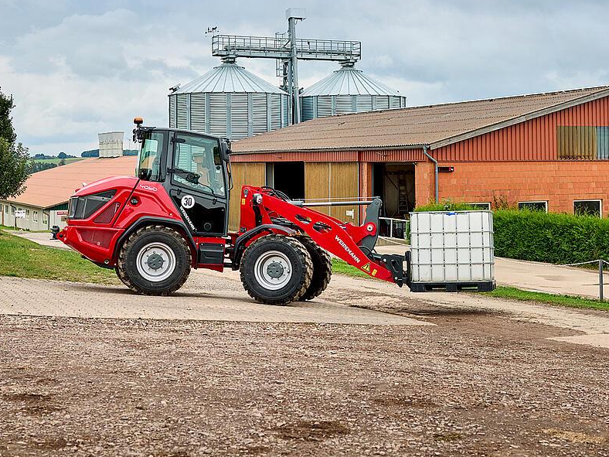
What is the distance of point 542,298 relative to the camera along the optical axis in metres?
19.3

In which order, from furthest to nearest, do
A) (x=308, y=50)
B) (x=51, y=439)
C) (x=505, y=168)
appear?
(x=308, y=50)
(x=505, y=168)
(x=51, y=439)

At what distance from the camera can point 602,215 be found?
34635mm

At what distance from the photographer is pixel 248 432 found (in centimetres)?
768

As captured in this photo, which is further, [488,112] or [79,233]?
[488,112]

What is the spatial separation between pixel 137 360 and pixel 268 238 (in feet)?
19.1

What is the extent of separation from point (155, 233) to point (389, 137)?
21.3m

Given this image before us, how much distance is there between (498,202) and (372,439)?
25.9 metres

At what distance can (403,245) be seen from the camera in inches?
1208

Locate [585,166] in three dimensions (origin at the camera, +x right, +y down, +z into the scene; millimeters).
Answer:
(8849, -1947, 34334)

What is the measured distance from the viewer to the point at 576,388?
980 centimetres

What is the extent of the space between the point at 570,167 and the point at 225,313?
22.1m

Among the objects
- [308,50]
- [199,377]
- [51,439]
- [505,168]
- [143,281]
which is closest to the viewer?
[51,439]

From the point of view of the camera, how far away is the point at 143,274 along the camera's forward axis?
1638 cm

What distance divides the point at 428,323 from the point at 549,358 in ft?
10.9

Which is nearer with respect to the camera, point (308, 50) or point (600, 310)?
point (600, 310)

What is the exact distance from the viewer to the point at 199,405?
27.7ft

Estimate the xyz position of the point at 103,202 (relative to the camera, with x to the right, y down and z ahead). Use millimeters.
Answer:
(-3047, -389, 16768)

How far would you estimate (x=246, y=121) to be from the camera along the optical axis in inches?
2235

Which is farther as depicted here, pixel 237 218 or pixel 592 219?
pixel 237 218

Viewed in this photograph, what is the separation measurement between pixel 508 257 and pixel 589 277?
541 cm

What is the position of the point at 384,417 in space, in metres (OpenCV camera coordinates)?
(0.60, 1.42, 8.30)

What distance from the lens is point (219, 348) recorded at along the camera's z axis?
1130 centimetres
